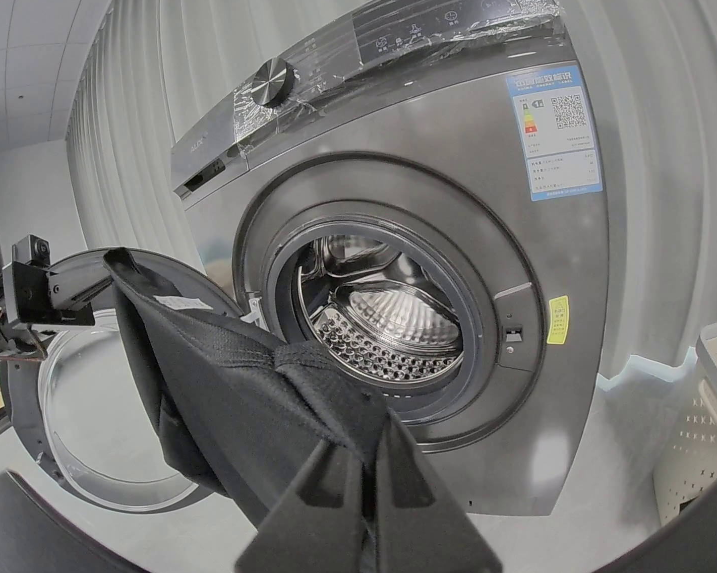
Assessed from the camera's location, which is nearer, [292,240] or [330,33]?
[330,33]

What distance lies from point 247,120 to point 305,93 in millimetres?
98

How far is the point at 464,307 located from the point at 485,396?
13.5 centimetres

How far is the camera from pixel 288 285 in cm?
43.5

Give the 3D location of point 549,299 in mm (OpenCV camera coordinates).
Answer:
(190, 16, 226)

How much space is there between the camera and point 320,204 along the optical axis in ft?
1.006

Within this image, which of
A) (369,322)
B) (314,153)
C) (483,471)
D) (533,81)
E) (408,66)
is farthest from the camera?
(369,322)

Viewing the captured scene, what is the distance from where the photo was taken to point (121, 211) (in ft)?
4.979

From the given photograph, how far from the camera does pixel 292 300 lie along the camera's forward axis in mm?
468

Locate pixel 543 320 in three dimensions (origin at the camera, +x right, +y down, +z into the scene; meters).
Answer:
(0.191, 0.038, 0.237)

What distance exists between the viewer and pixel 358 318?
26.95 inches

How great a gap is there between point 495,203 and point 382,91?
0.497 ft

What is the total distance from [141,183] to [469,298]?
181.4 centimetres

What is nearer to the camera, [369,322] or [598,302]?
[598,302]

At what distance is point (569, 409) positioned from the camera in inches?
10.09

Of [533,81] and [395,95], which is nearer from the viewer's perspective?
[533,81]

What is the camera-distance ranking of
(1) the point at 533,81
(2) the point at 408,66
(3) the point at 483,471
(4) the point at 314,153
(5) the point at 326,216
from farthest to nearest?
(3) the point at 483,471
(5) the point at 326,216
(4) the point at 314,153
(2) the point at 408,66
(1) the point at 533,81

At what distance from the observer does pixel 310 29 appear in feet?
2.047

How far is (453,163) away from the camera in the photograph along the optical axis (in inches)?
8.56

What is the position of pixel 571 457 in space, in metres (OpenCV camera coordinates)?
(0.308, 0.257, 0.278)

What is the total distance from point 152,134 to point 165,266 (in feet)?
4.217

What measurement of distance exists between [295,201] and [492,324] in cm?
27.9

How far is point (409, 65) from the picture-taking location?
18.9 cm
